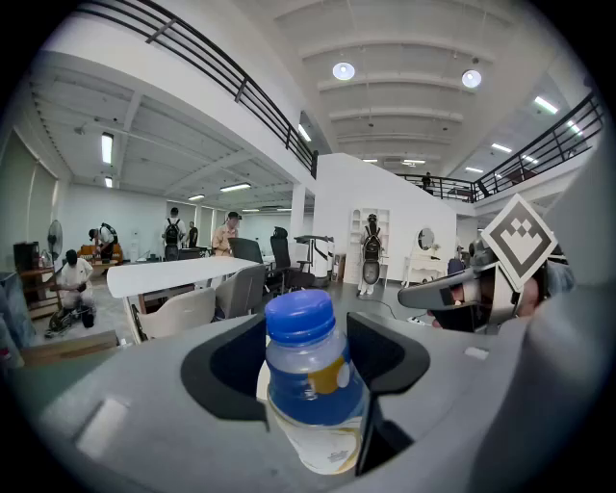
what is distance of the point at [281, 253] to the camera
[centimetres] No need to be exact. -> Approximately 219 cm
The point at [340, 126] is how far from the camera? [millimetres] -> Approximately 5328 mm
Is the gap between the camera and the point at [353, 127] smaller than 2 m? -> Nope
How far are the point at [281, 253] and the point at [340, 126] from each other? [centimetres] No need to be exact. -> Approximately 643 cm
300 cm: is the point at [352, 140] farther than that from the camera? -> Yep
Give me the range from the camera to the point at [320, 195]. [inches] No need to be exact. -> Approximately 171 in
